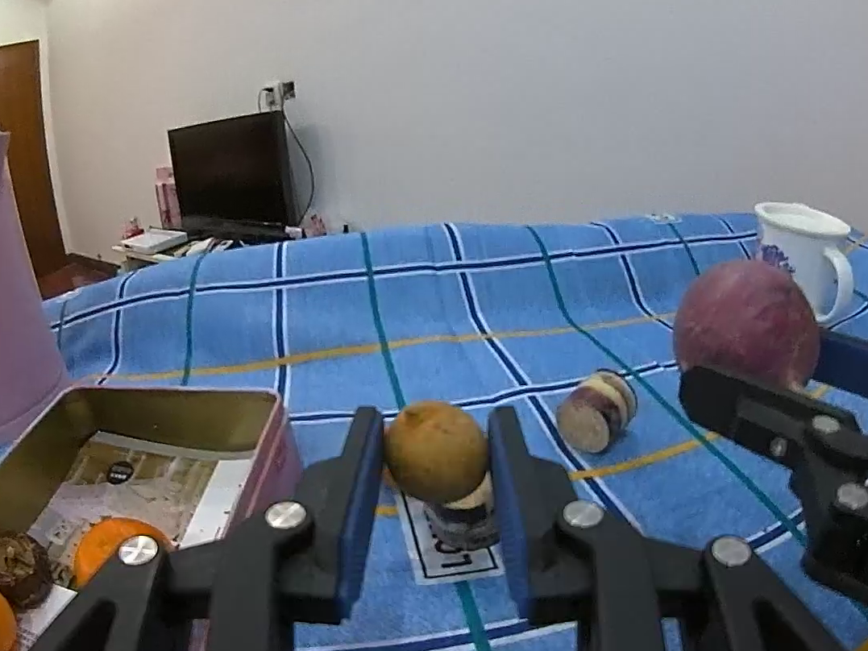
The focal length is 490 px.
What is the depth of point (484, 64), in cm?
137.0
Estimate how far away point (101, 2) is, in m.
2.217
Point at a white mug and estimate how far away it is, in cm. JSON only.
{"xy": [800, 239], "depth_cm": 32.9}
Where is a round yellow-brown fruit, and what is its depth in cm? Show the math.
Position in the image: (438, 450)
Edge pixels: (436, 400), (436, 503)
Span in pixels = 503 - 400 = 103 px
True span: about 2.5 cm
Depth = focal length * true span / span in pixels = 490 * 2.5 / 103 = 11.9 cm
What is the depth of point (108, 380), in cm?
32.6
